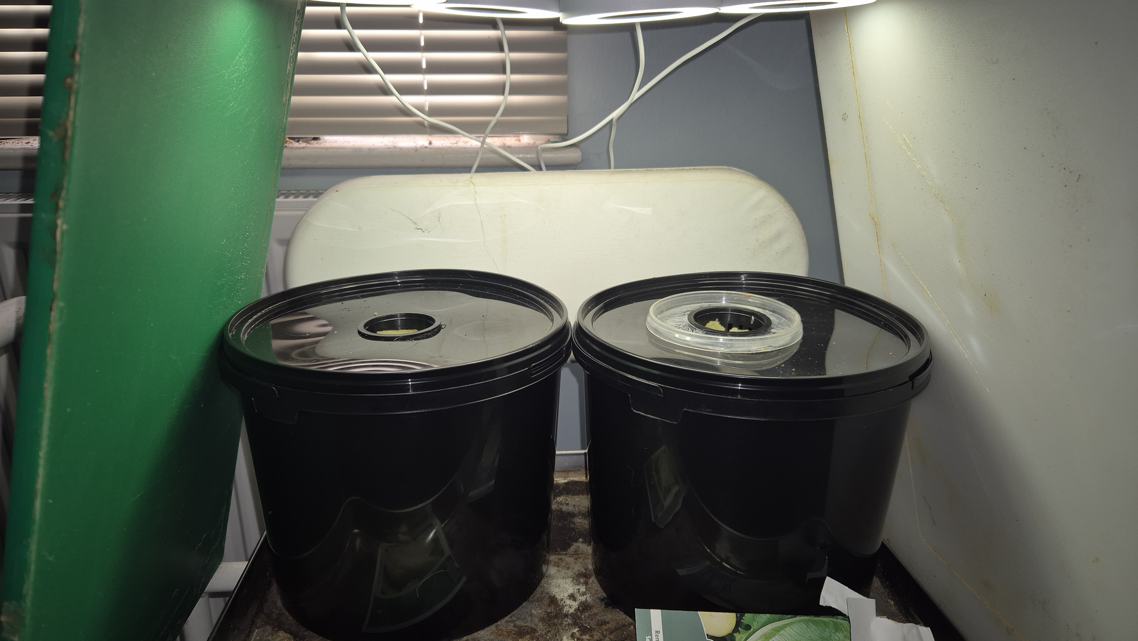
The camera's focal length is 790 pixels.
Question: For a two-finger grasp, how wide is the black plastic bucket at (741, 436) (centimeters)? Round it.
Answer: about 26 cm

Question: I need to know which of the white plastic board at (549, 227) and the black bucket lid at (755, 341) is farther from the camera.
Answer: the white plastic board

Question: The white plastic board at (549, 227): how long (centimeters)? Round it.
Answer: about 51 cm

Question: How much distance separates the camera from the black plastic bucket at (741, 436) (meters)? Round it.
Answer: about 0.51 m

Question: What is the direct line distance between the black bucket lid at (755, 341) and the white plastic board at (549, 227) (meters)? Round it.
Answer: about 0.29 m

